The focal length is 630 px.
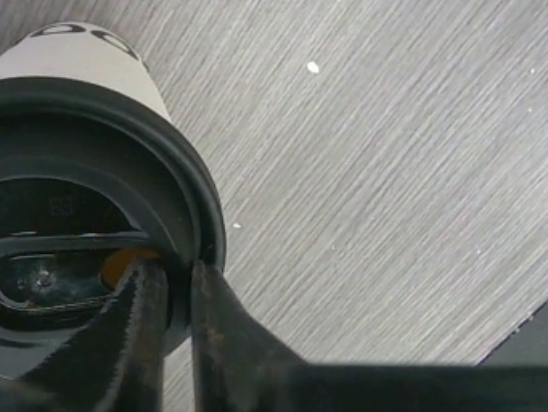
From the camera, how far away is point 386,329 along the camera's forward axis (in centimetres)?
34.7

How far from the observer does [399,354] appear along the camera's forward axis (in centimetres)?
35.8

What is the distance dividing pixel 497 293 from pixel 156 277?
254 mm

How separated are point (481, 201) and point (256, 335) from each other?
0.241 m

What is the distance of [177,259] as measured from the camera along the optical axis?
0.470ft

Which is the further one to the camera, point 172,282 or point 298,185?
point 298,185

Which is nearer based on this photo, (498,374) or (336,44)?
(498,374)

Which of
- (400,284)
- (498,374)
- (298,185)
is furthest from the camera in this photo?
(400,284)

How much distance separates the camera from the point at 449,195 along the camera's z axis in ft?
1.016

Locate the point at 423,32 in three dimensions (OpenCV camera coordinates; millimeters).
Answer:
(60, -71, 265)

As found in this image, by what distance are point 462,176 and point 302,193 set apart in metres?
0.075

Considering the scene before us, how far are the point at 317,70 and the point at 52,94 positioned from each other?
15.0 centimetres

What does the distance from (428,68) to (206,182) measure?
15.6 centimetres

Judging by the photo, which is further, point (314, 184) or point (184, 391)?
point (184, 391)

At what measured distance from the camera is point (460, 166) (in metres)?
0.303

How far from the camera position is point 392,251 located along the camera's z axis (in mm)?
321

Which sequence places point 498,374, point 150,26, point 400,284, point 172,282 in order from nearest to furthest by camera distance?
point 498,374 < point 172,282 < point 150,26 < point 400,284

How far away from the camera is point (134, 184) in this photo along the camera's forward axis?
135 mm

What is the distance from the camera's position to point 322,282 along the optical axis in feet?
1.056

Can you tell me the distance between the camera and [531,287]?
351mm

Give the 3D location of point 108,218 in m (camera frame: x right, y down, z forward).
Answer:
(-0.037, 0.003, 0.138)

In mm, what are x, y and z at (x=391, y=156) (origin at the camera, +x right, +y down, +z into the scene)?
(52, -22, 293)

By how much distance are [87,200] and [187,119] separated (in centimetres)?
13.2
